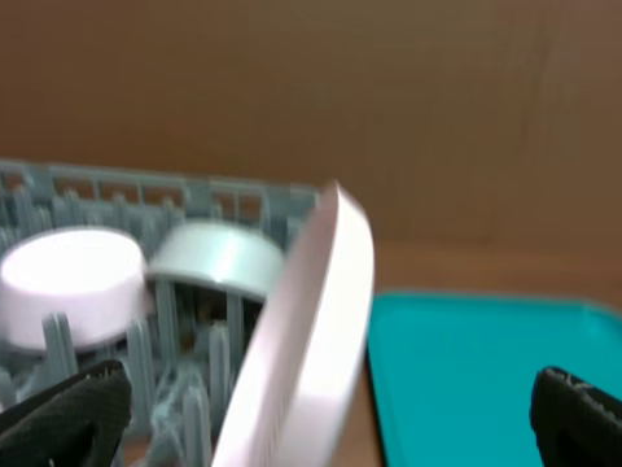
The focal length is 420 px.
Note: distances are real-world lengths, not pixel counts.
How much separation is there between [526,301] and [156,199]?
0.463 m

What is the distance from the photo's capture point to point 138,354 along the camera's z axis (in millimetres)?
276

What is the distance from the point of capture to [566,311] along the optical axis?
0.474m

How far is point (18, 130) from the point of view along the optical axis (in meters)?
0.570

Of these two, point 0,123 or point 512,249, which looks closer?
point 0,123

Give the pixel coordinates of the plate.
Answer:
(306, 323)

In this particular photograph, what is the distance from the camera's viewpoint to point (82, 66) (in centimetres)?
53.7

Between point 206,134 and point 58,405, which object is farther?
point 206,134

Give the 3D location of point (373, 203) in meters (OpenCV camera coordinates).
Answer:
(0.094, -0.045, 0.620)

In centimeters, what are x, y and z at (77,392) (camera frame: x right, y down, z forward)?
(-4.3, 2.9, 7.9)

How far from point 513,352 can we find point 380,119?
33.2cm

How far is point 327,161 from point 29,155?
1.321 feet

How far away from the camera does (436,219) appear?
0.634 metres

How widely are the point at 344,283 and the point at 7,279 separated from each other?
0.919 ft

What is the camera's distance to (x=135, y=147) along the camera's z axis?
1.902 feet

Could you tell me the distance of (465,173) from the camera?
603 mm

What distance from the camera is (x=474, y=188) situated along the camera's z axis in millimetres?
613

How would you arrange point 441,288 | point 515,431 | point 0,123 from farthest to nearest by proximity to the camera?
point 0,123 → point 441,288 → point 515,431
